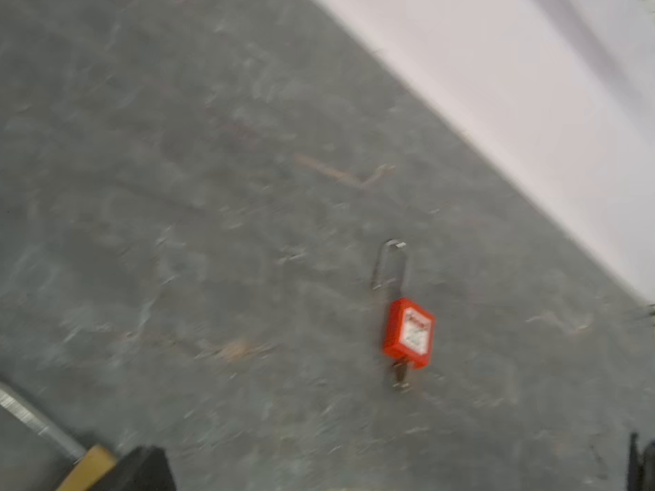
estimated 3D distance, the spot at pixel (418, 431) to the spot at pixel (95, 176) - 12in
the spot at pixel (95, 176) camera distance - 13in
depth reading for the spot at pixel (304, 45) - 19in
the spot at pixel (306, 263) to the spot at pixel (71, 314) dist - 6in
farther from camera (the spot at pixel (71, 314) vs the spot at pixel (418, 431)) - the spot at pixel (418, 431)
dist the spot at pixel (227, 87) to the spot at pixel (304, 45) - 5in
